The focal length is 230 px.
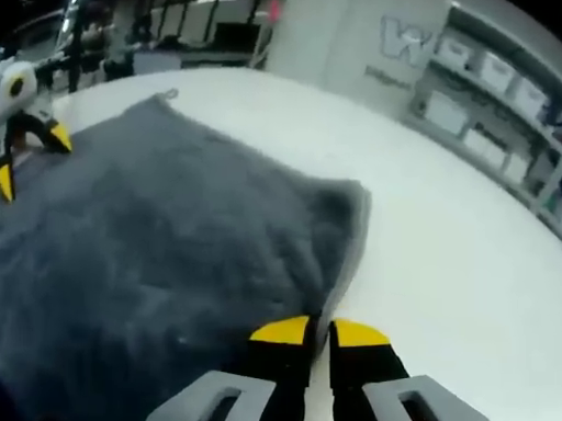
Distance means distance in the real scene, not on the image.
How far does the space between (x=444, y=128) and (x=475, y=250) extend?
1.987 meters

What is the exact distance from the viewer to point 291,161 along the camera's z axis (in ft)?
0.905

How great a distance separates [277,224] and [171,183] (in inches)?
3.76

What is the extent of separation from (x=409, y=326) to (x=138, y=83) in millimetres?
730

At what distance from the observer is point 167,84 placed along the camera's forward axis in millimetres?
483

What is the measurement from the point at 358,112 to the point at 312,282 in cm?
65.0

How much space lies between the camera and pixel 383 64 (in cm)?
191.9

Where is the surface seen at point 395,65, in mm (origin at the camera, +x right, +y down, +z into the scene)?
(1130, -1532, 1859)

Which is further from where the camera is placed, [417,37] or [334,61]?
[334,61]

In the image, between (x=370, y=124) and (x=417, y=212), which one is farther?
(x=370, y=124)

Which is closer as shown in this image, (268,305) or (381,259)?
(268,305)

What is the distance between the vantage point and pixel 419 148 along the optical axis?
518 millimetres

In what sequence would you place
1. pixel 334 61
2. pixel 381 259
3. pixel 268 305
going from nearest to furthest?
pixel 268 305
pixel 381 259
pixel 334 61

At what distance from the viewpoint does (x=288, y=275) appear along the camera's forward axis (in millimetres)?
134

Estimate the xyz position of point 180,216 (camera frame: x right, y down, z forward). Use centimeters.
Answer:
(-7.1, 0.4, 15.3)

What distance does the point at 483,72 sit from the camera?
99.4 centimetres

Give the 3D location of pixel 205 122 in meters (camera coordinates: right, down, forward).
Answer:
(-0.116, -0.131, 0.321)

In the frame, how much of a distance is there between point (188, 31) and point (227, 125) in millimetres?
4746

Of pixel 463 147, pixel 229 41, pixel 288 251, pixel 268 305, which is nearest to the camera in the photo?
pixel 268 305

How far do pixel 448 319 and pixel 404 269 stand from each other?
0.199 ft

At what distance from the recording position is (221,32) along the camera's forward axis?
2773mm

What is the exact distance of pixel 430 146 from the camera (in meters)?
0.595

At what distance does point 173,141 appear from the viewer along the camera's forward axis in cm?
22.9
